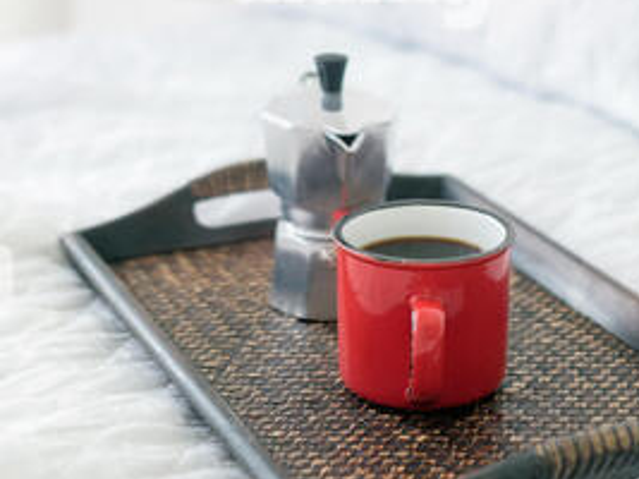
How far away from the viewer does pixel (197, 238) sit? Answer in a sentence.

Looking through the camera, pixel (197, 238) is about 4.3ft away.

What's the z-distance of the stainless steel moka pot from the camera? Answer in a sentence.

In this image, the depth of the stainless steel moka pot is roughly 4.0ft.

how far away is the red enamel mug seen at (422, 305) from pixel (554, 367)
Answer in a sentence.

The straight-line distance between pixel (554, 367) and the red enamel mug seen at (422, 305) is 0.4ft.

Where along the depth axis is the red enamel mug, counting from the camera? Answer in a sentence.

From the viewpoint of this photo, the red enamel mug is 3.6ft away.

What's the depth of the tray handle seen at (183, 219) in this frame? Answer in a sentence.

The estimated depth of the tray handle seen at (183, 219) from the camera is 4.3ft.

